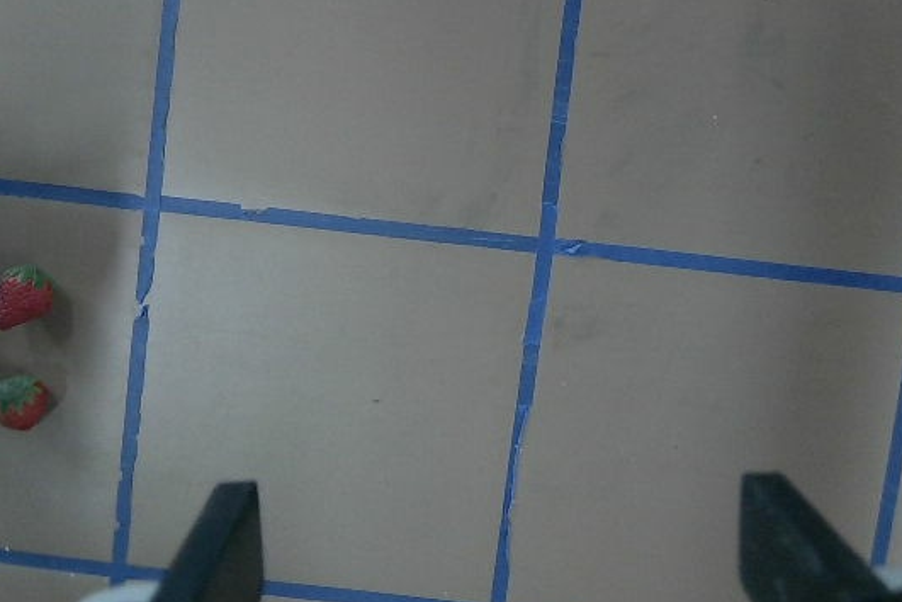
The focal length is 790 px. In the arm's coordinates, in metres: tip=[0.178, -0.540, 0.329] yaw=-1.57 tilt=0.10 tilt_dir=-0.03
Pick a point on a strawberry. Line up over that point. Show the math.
Strawberry: at (28, 289)
Going straight down, the gripper lands at: (460, 302)
Gap right in the picture ≈ -0.253 m
Gap up in the picture ≈ 0.017 m
Picture right, in the arm's axes = (cos(yaw), sin(yaw)) = (cos(-1.57), sin(-1.57)) = (0.001, -1.000)
Picture up, in the arm's axes = (-sin(yaw), cos(yaw)) = (1.000, 0.001)
Move = gap right × picture right + gap up × picture up = -0.253 × (0.001, -1.000) + 0.017 × (1.000, 0.001) = (0.017, 0.253) m
Goal = tip + move = (0.178, -0.540) + (0.017, 0.253) = (0.195, -0.287) m
Distance to move = √(0.017² + 0.253²) = 0.254 m
Lined up before the move (within 0.02 m)? 0.254 ≥ 0.02, so no
